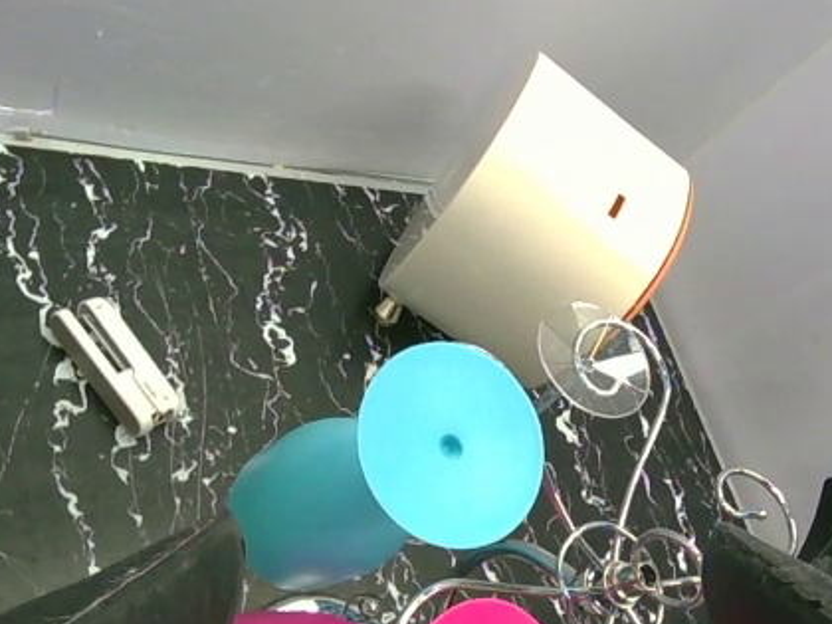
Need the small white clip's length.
10.0 cm.
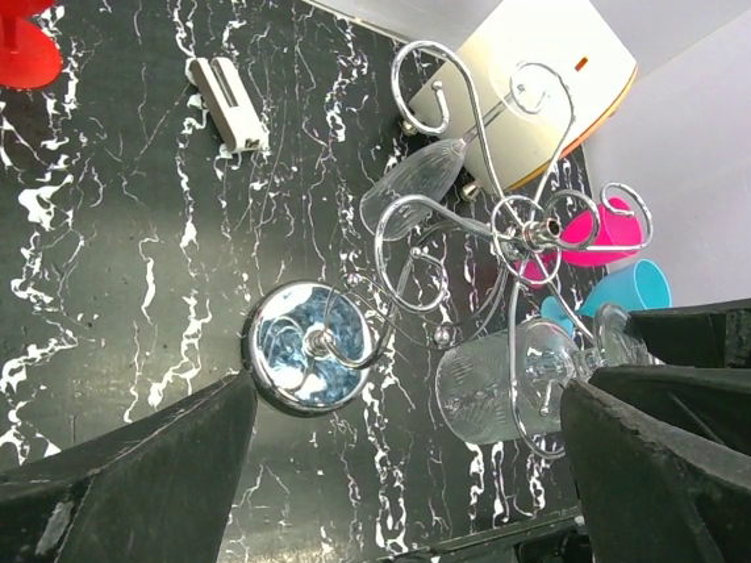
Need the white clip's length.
10.2 cm.
